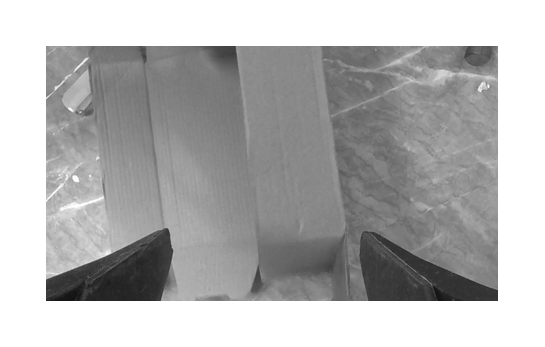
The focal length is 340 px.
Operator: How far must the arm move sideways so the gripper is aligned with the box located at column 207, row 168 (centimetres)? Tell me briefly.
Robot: About 5.7 cm to the left.
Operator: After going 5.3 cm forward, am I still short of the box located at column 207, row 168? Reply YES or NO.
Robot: YES
